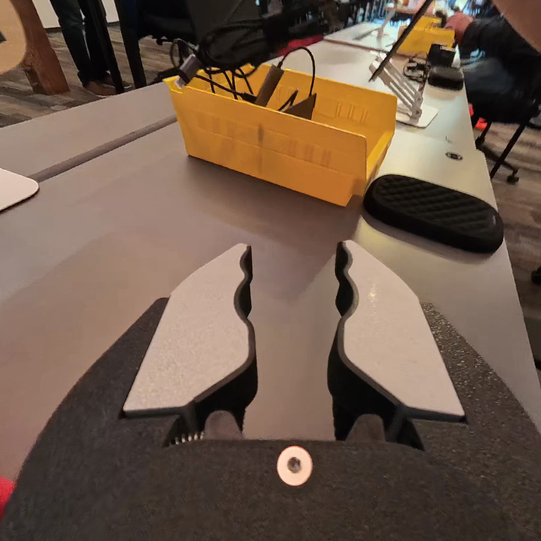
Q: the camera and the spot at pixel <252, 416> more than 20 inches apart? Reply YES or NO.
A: NO
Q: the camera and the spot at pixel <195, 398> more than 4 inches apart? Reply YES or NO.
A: NO
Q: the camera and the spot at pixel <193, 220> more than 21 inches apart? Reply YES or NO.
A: NO
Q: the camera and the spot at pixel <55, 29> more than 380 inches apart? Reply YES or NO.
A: NO
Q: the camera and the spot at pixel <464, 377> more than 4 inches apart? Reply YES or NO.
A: NO
